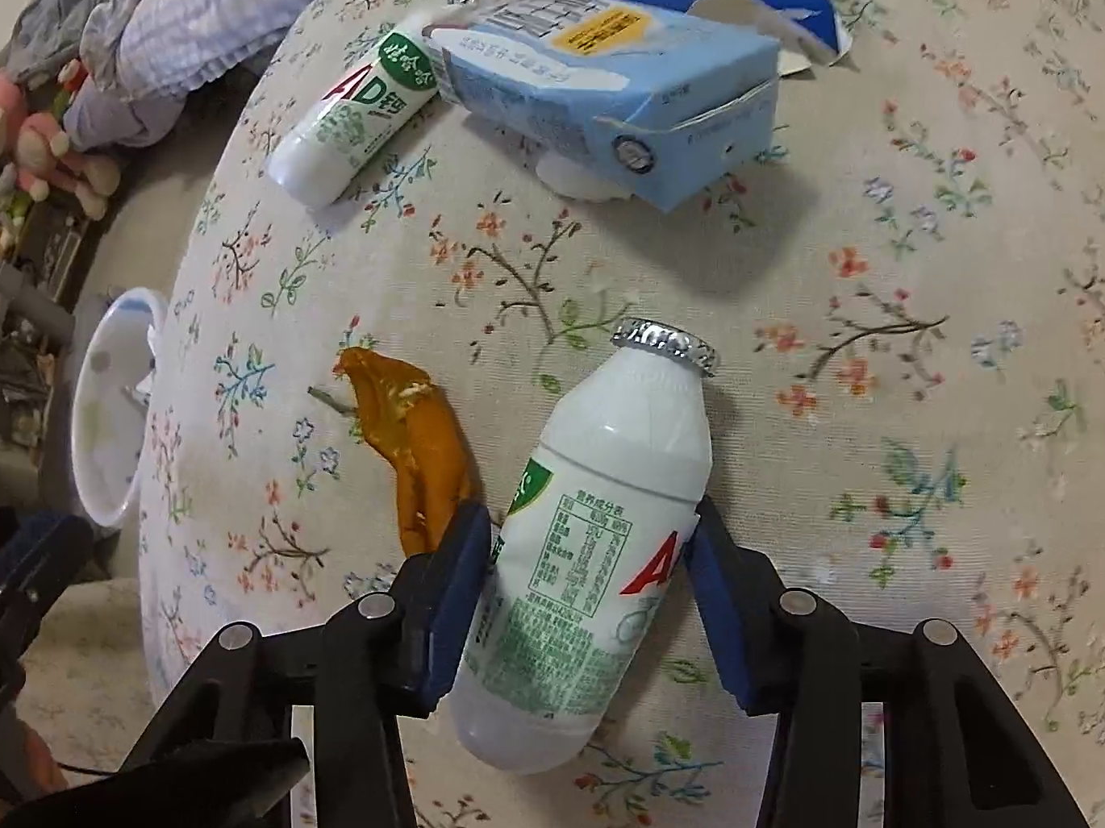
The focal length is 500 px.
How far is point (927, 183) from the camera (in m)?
0.13
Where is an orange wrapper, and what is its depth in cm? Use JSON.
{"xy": [415, 447], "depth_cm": 13.5}
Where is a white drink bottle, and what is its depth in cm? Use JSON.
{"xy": [607, 527], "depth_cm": 9.8}
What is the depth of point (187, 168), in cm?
83.7
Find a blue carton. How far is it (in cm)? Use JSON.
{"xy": [607, 90], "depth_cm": 9.5}
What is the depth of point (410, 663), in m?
0.07
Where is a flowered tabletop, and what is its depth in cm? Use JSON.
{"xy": [946, 268], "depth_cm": 12.3}
